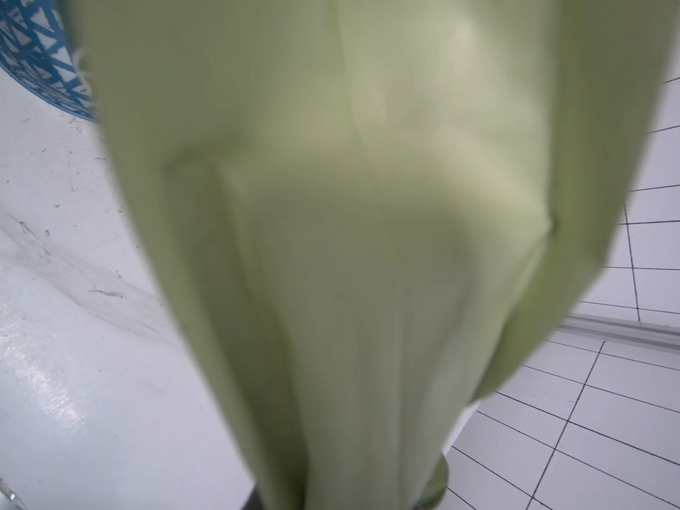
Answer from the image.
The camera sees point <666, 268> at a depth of 46.6 cm.
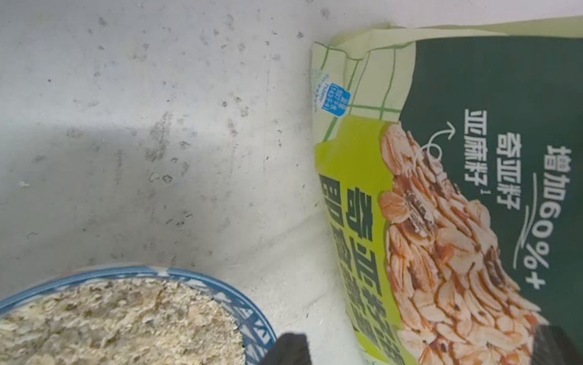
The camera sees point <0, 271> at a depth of 19.1 cm.
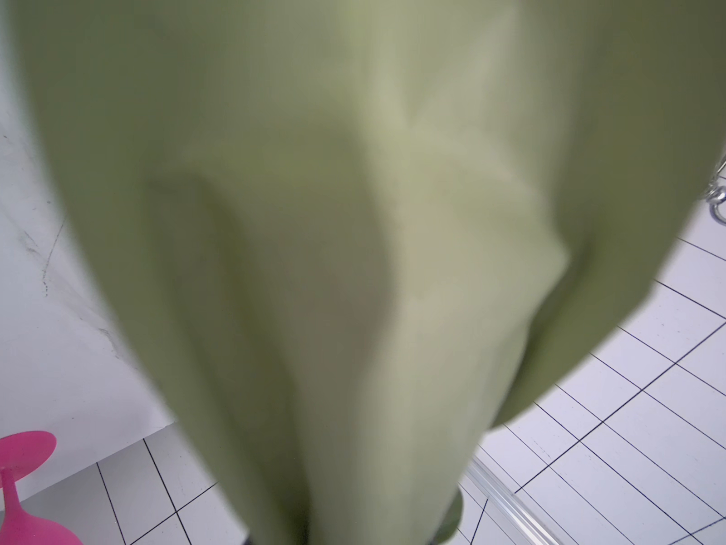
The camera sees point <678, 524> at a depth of 50.9 cm.
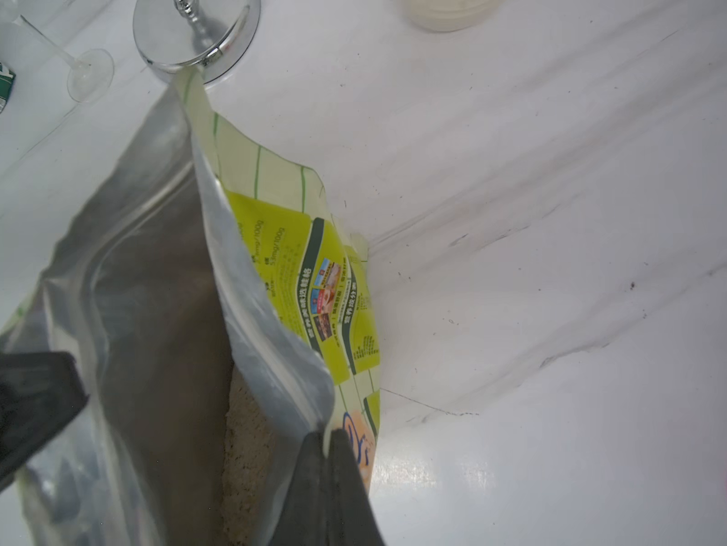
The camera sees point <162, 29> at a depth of 31.6 cm.
